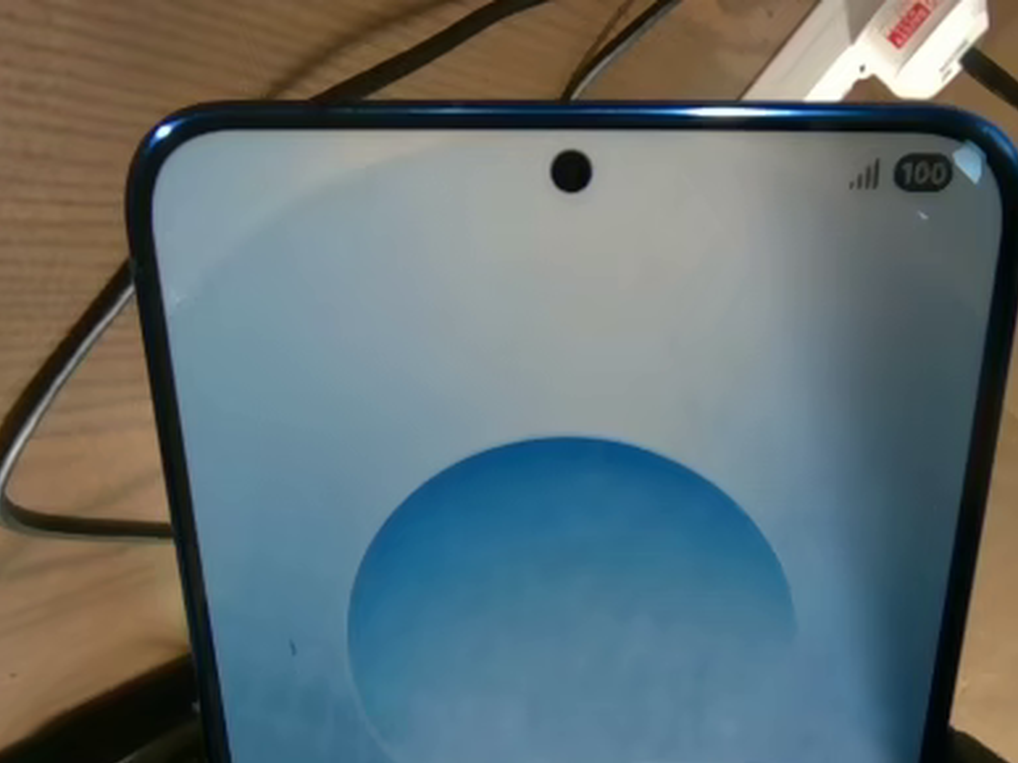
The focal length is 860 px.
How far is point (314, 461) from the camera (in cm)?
7.7
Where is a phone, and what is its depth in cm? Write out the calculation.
Position in the image: (580, 345)
Edge pixels: (174, 524), (979, 524)
Span in the image = 979 - 174 = 805 px
Real span ≈ 7.3 cm
Depth = focal length * real span / span in the image = 860 * 7.3 / 805 = 7.8 cm
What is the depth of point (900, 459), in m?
0.07
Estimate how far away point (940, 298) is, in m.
0.07
